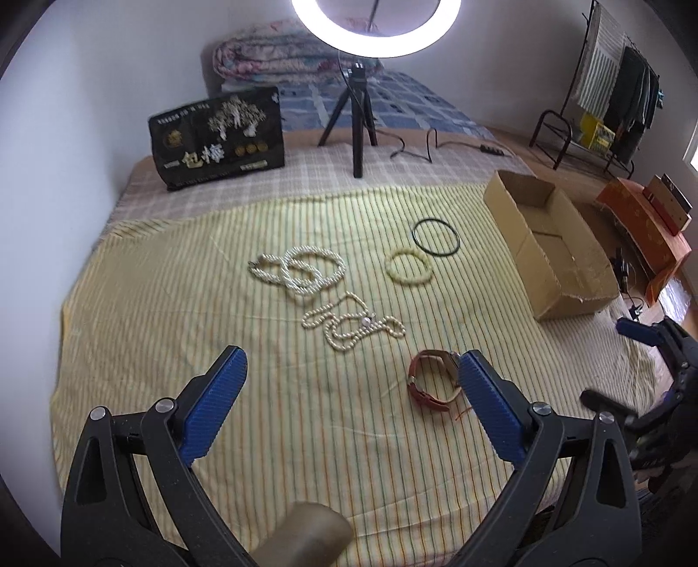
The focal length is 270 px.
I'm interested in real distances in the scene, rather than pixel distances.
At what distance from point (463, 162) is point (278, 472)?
2.040 ft

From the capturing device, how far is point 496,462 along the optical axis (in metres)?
0.188

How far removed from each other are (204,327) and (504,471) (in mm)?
349

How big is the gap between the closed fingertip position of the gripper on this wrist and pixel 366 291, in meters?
0.171

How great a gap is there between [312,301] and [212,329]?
0.115 metres

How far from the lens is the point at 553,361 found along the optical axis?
25.2cm

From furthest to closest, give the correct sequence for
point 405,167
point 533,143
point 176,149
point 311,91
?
point 533,143
point 311,91
point 405,167
point 176,149

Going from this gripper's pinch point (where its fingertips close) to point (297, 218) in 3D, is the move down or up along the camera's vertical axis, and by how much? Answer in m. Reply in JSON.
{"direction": "up", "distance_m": 0.114}

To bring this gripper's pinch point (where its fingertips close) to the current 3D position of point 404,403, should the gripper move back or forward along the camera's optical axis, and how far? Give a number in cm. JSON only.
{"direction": "forward", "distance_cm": 9.9}

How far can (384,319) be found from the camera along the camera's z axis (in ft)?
0.914

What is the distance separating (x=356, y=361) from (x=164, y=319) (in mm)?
223

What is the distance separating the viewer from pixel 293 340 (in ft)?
0.848

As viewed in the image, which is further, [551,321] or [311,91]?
[311,91]

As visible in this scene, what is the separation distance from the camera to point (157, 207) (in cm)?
37.1

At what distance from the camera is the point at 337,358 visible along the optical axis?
252 millimetres

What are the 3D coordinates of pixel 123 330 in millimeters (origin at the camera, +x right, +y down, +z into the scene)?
(-274, 67, 233)

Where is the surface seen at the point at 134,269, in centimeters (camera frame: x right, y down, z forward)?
(-30.0, -0.8, 28.5)

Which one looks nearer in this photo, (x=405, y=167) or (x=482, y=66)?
(x=405, y=167)

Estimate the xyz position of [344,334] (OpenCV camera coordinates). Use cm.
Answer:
(-0.5, 5.9, 26.6)

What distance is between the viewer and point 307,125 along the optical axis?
59.3 cm

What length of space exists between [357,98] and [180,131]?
307mm

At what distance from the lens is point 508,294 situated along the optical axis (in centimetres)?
31.0

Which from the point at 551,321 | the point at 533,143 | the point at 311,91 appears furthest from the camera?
the point at 533,143

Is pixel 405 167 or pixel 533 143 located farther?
pixel 533 143

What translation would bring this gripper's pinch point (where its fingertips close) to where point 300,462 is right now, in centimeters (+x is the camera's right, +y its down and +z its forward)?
(-4.3, 12.8, 6.0)

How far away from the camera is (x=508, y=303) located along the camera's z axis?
0.302m

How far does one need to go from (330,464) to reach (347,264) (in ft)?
0.722
